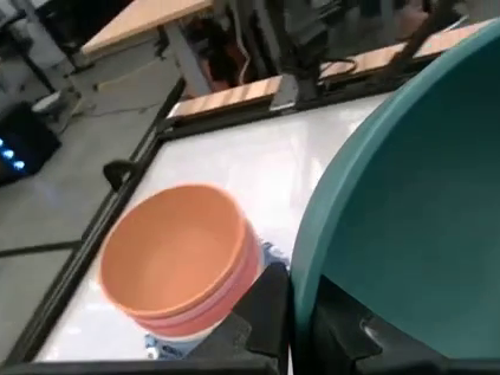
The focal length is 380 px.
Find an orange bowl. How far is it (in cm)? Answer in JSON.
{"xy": [174, 244], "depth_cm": 40.1}
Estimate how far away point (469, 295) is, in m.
0.141
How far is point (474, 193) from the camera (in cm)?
13.2
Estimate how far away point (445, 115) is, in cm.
11.2
